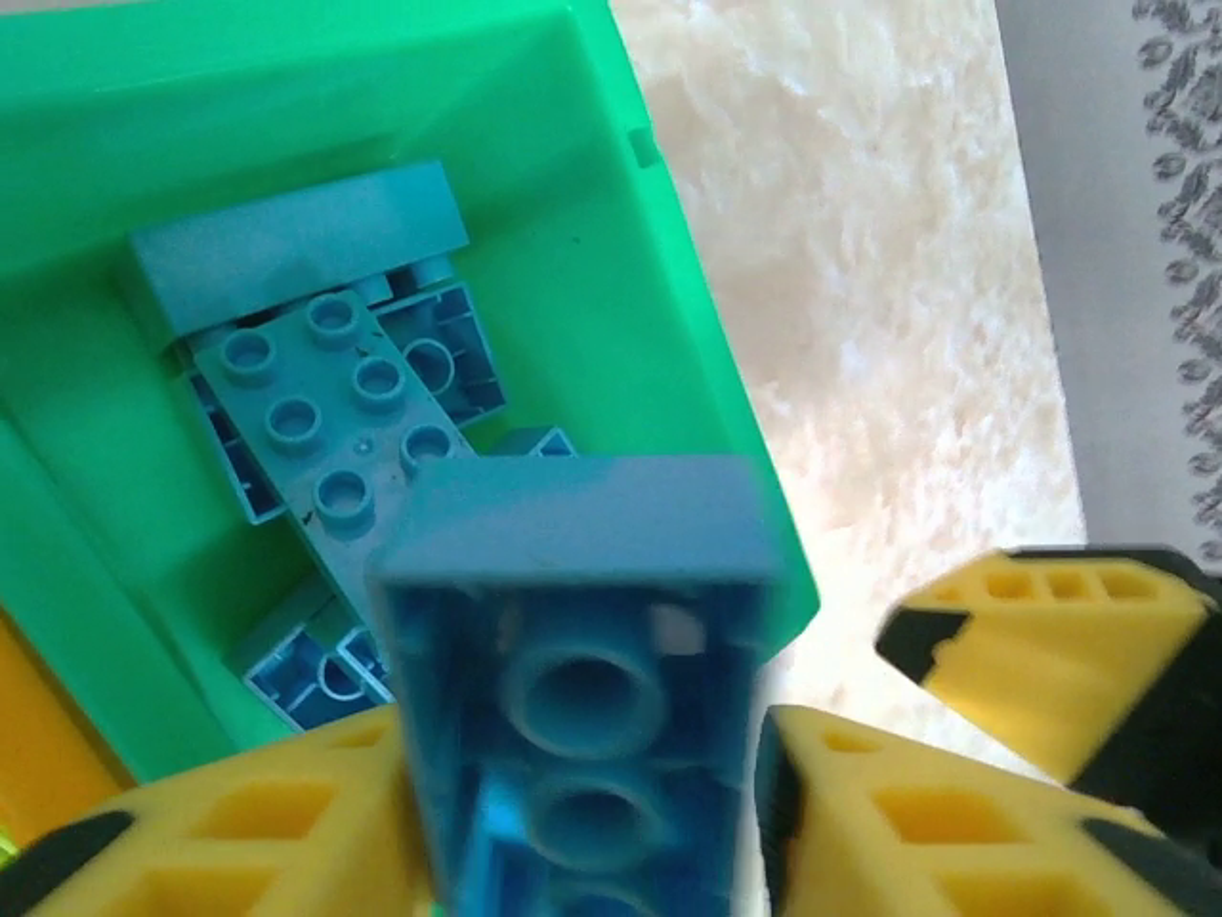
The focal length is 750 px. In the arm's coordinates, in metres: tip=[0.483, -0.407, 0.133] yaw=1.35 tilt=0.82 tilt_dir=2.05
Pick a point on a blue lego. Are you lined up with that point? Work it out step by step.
Blue lego: pixel (573, 631)
Where the gripper would land, going straight down: (604, 739)
Offset right in the picture ~ -0.023 m
Offset up in the picture ~ 0.019 m
Picture right, in the arm's axes = (cos(yaw), sin(yaw)) = (cos(1.35), sin(1.35)) = (0.219, 0.976)
Picture up, in the arm's axes = (-sin(yaw), cos(yaw)) = (-0.976, 0.219)
Move = offset right * picture right + offset up * picture up = -0.023 * (0.219, 0.976) + 0.019 * (-0.976, 0.219) = (-0.024, -0.018) m
Goal = tip + move = (0.483, -0.407) + (-0.024, -0.018) = (0.459, -0.425) m
Length of the move = sqrt((-0.024)**2 + (-0.018)**2) = 0.030 m
Lined up (within 0.02 m)? 0.030 >= 0.02, so no
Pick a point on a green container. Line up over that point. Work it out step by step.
Green container: pixel (650, 249)
Where the gripper would land, going straight down: (604, 739)
Offset right in the picture ~ 0.037 m
Offset up in the picture ~ 0.078 m
Picture right, in the arm's axes = (cos(yaw), sin(yaw)) = (cos(1.35), sin(1.35)) = (0.219, 0.976)
Picture up, in the arm's axes = (-sin(yaw), cos(yaw)) = (-0.976, 0.219)
Move = offset right * picture right + offset up * picture up = 0.037 * (0.219, 0.976) + 0.078 * (-0.976, 0.219) = (-0.068, 0.053) m
Goal = tip + move = (0.483, -0.407) + (-0.068, 0.053) = (0.415, -0.354) m
Length of the move = sqrt((-0.068)**2 + 0.053**2) = 0.086 m
Lined up before the move (within 0.02 m)? 0.086 >= 0.02, so no
